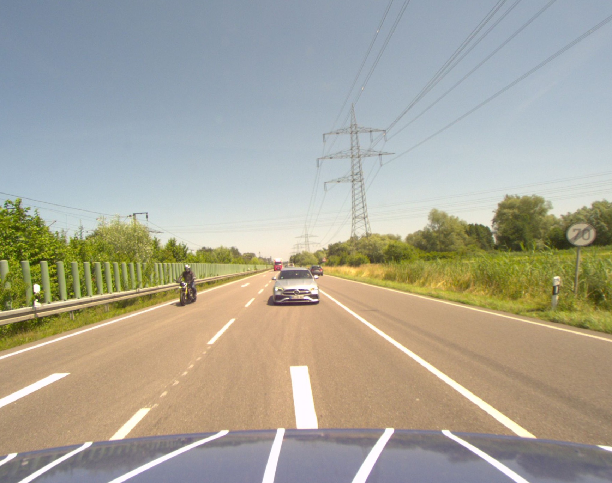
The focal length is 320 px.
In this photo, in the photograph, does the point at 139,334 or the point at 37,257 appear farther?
the point at 37,257

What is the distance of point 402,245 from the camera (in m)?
47.8

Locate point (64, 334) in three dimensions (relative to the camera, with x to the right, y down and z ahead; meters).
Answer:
(-6.64, 2.52, 8.13)

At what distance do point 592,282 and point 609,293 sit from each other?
0.67 m

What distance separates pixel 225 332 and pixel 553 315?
842cm

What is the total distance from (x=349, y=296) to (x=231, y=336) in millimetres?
9645

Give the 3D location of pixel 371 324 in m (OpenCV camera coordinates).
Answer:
(1.71, 2.23, 8.55)

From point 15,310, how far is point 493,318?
12.7 m

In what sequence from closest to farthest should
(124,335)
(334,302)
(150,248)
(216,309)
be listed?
(124,335), (216,309), (334,302), (150,248)

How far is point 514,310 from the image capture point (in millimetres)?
9885

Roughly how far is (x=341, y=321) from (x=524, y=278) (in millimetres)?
8183

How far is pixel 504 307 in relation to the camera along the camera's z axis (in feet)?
35.0

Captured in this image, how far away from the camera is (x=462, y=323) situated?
28.4 feet

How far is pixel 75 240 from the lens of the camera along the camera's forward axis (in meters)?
13.7

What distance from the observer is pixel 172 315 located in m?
11.2

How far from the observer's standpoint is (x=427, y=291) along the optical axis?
15886mm

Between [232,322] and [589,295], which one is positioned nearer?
[232,322]

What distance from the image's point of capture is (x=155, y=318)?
10492mm

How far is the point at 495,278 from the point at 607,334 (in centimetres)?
809

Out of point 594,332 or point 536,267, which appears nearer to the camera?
point 594,332

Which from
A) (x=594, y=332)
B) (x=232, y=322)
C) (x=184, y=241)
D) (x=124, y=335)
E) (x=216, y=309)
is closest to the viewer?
(x=594, y=332)

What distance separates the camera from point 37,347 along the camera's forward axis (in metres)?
6.72

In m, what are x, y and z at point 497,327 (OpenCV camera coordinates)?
(4.60, 2.12, 8.04)
